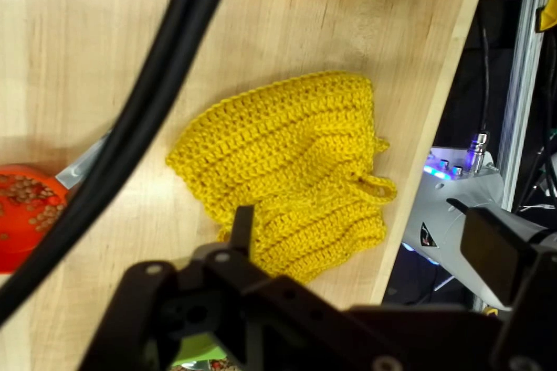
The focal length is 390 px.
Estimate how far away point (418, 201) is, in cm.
56.4
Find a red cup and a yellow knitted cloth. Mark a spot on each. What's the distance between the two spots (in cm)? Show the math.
Red cup: at (3, 219), depth ≈ 28.9 cm
Yellow knitted cloth: at (292, 160), depth ≈ 31.3 cm
Difference across the image ≈ 22.1 cm
Depth difference = 31.3 - 28.9 = 2.4 cm
Distance = sqrt(difference across the image^2 + depth difference^2) = sqrt(22.1^2 + 2.4^2) = 22.2 cm
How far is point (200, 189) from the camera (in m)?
0.296
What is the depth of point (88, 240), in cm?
32.2
